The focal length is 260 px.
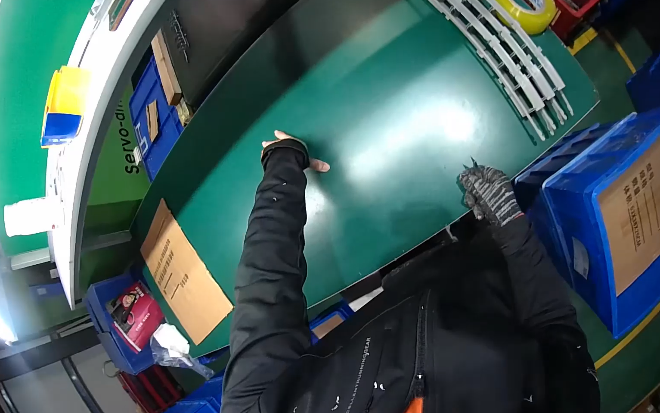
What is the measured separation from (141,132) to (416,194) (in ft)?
3.612

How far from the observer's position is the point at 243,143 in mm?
579

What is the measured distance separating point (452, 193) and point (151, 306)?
1120 millimetres

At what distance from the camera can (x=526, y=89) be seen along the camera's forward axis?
12.26 inches

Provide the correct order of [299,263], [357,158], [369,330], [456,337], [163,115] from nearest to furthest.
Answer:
[456,337]
[369,330]
[299,263]
[357,158]
[163,115]

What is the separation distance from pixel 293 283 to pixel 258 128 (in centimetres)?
37.7

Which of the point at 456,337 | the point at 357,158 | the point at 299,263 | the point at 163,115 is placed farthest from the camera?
the point at 163,115

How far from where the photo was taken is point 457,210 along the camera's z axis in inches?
17.01

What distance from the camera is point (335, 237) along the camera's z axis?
535mm

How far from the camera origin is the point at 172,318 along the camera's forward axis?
0.826 metres

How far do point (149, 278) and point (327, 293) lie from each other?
824 millimetres

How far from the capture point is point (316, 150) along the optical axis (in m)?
0.523

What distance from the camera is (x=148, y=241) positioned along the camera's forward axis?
799 millimetres

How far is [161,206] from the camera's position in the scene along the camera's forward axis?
2.429 feet

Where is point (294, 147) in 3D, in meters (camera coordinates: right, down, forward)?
(-0.057, -0.094, 0.413)

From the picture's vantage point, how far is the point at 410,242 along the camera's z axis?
1.543 ft

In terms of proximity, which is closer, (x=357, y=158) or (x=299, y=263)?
(x=299, y=263)

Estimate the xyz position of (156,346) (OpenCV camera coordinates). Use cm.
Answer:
(-88.1, 70.9, 97.8)

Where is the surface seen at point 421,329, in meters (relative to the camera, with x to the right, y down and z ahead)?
(0.088, 0.121, 0.227)

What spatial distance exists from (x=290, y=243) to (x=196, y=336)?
2.395ft

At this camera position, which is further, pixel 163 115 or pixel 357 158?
pixel 163 115

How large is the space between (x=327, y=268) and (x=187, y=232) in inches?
17.54
